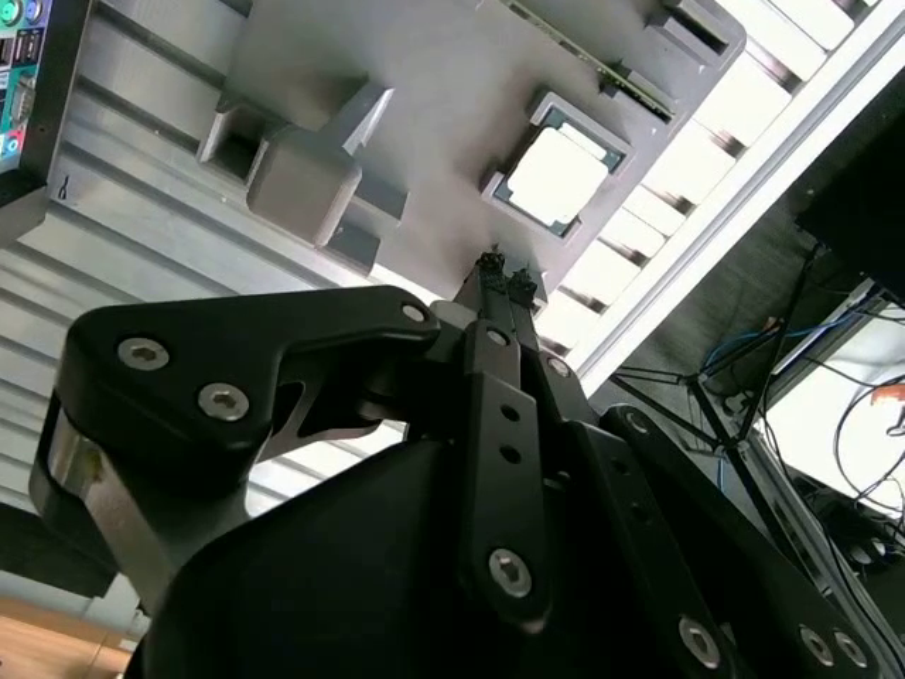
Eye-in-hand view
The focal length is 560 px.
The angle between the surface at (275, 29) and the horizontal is 2 deg.
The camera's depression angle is 58 deg.
